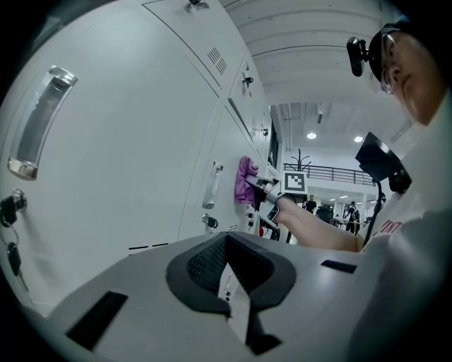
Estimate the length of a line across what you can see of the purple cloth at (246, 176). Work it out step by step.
Physical size ≈ 15.8 cm
Edge pixels: (243, 203), (249, 157)
Apparent size = √((249 − 243)² + (203 − 157)²) = 46 px
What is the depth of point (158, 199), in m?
0.137
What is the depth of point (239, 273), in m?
0.081
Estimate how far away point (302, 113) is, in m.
3.614
